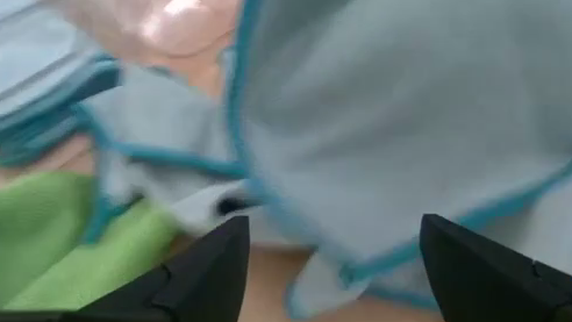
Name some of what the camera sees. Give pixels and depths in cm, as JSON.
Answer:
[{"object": "hanging blue towel", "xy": [440, 95], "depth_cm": 14.0}]

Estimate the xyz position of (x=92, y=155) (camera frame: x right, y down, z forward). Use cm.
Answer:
(-12.8, -0.4, 25.4)

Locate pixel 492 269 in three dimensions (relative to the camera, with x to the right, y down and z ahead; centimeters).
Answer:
(4.0, 2.1, 7.1)

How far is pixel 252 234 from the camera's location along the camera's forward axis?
19.3 cm

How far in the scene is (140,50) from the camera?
12.49 inches

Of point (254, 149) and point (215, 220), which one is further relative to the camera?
point (215, 220)

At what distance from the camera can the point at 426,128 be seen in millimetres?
146

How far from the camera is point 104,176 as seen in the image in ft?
0.721

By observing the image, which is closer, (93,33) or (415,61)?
(415,61)

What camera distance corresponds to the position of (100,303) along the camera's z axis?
2.35 inches

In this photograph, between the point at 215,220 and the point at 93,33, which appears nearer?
the point at 215,220

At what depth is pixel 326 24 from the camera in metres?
0.143

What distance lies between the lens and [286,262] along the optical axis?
0.703 feet

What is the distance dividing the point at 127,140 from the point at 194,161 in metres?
0.042

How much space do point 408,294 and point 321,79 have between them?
12.4 centimetres

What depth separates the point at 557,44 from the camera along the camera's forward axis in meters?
0.125

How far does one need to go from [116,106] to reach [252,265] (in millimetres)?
118

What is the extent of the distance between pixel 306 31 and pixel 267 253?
0.418 ft
